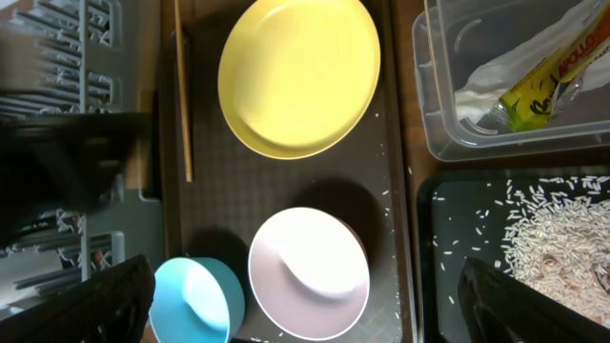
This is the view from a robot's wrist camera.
What is the depth gap between the gripper fingertips and the napkin at (491,77), along the approach direction only? In m, please. No need to be exact. Tell me briefly.
Around 0.18 m to go.
Determine if the napkin at (491,77) is positioned left of the end effector.
no
vertical offset of the napkin at (491,77) from the tool axis in the gripper's own frame? In m, please. No need to be exact. Answer in a sentence.
Offset is 0.04 m up.
